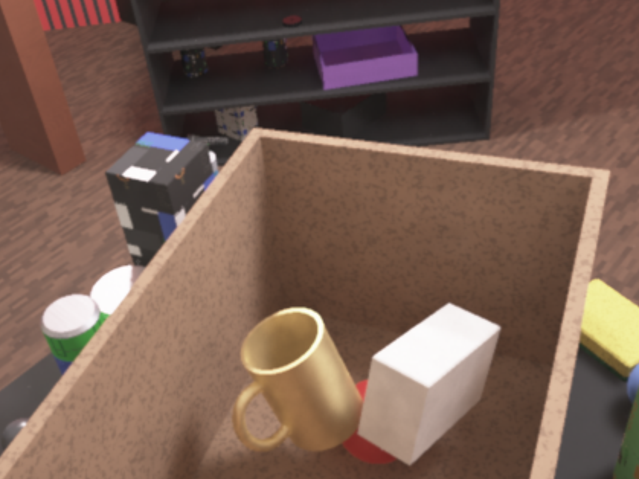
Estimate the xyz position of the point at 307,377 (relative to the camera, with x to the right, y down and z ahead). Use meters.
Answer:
(-0.010, 0.103, 0.572)

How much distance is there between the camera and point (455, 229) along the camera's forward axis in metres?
0.68

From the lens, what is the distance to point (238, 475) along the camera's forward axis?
67.4cm

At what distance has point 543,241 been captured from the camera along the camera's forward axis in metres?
0.66

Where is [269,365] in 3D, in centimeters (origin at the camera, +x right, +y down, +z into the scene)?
(-4.2, 10.3, 63.0)

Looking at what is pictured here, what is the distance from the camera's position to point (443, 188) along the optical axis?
2.170ft

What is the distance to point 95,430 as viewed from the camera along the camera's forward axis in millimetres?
515

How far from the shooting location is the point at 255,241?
0.72 meters

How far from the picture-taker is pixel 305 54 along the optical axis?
88.11 inches

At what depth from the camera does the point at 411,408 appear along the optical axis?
55.8 centimetres

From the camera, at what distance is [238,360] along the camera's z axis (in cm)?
73.2
